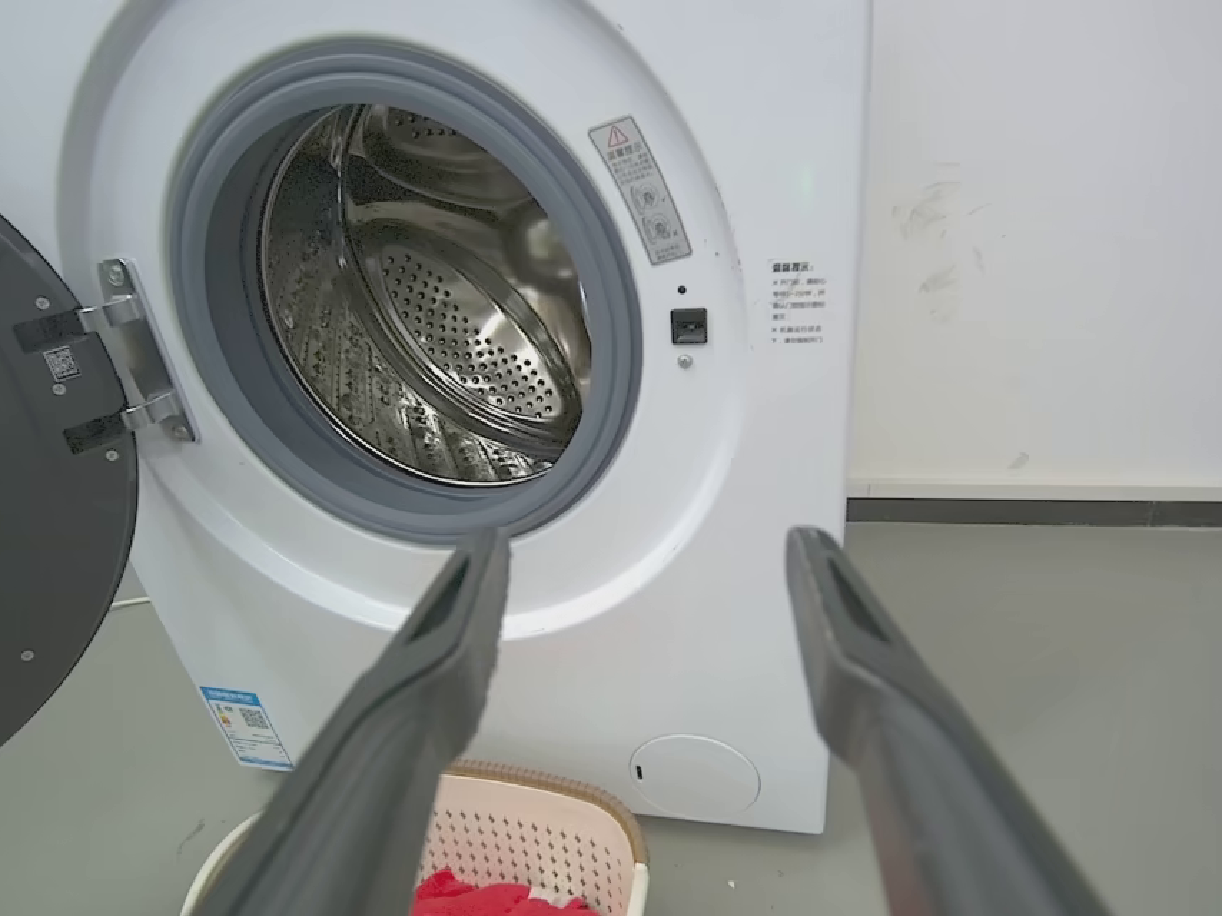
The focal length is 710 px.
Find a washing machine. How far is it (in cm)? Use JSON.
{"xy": [255, 291], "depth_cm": 55.5}
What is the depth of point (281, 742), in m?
0.726
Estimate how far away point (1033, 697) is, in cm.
79.0
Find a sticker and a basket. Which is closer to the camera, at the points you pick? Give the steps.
Sticker: pixel (617, 138), depth ≈ 40.0 cm
Basket: pixel (534, 832), depth ≈ 59.2 cm
Depths: 40.0 < 59.2
Closer to the camera: sticker
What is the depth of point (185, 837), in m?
0.734
